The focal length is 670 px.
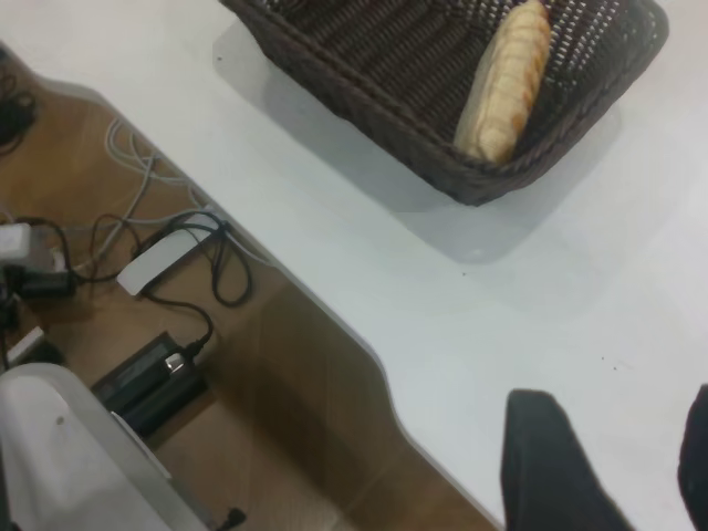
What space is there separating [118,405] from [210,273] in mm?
332

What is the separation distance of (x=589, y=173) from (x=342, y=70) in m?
0.209

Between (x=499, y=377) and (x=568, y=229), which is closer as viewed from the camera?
(x=499, y=377)

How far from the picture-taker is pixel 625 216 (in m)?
0.489

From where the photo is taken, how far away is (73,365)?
1354 millimetres

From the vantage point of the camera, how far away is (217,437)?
1286mm

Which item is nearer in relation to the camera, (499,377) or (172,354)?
(499,377)

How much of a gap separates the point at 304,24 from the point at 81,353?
1026mm

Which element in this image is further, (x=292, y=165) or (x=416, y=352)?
(x=292, y=165)

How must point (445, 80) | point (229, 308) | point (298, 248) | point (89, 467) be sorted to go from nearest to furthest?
point (298, 248), point (445, 80), point (89, 467), point (229, 308)

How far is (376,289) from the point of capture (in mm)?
461

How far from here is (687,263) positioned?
1.547ft

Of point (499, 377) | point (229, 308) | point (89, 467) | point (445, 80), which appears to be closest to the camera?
point (499, 377)

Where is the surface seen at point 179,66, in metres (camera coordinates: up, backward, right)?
(0.166, -0.550, -0.137)

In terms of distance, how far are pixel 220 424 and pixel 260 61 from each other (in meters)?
0.895

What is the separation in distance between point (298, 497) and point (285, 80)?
2.936 ft

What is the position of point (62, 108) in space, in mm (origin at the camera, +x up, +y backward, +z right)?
(390, -1634, -688)

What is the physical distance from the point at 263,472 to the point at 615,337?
0.934 metres

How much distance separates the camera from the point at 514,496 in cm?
11.0

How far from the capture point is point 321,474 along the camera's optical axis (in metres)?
1.249

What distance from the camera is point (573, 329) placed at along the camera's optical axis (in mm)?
450

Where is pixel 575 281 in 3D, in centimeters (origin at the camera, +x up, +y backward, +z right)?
(-0.7, -46.5, 15.6)

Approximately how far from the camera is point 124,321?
1.394 metres
